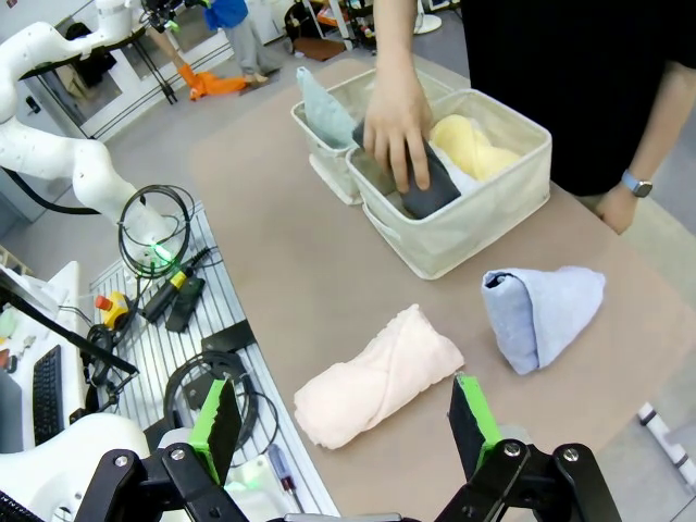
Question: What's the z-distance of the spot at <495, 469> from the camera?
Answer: Approx. 3.3 in

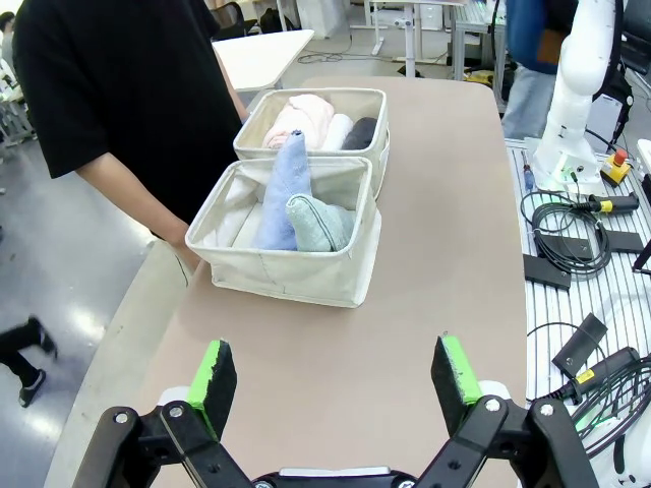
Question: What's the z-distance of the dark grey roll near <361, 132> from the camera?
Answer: Approx. 29.5 in

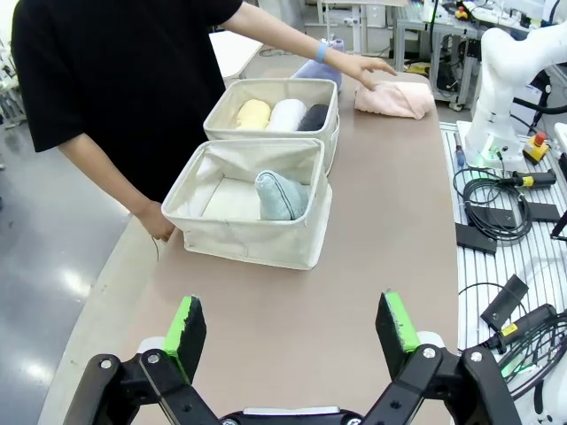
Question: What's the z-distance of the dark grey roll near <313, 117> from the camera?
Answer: Approx. 29.4 in

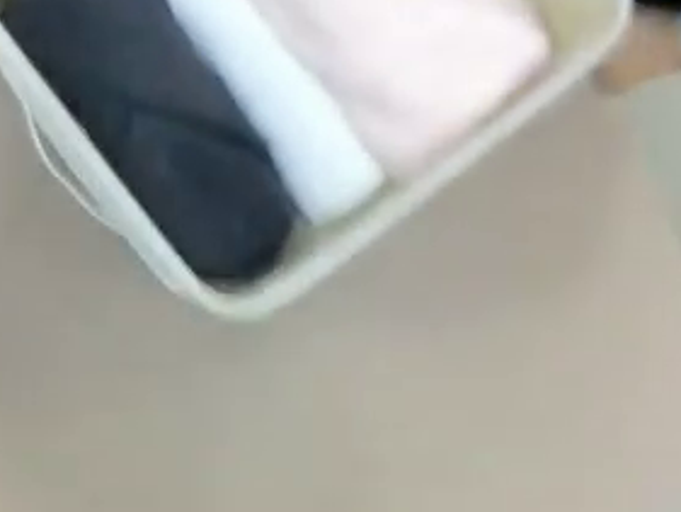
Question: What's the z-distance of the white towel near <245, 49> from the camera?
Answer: Approx. 17.1 in

